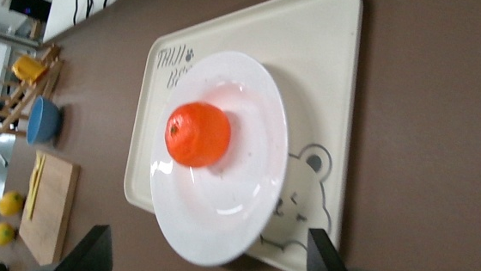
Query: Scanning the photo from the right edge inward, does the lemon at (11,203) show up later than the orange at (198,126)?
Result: yes
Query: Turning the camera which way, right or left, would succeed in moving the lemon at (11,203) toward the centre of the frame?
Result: left
